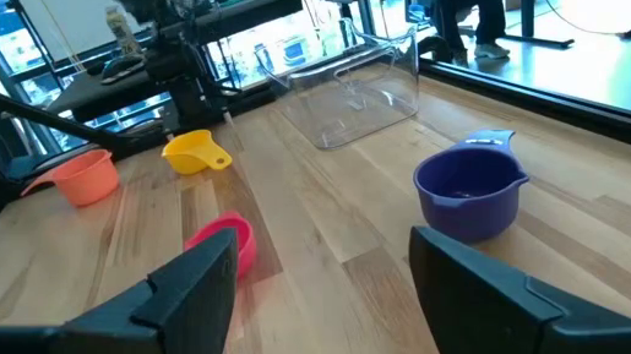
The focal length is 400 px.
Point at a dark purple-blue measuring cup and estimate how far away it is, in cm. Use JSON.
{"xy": [469, 179], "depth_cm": 33.4}
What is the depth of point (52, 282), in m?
0.429
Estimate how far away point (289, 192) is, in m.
0.444
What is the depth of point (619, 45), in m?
2.287
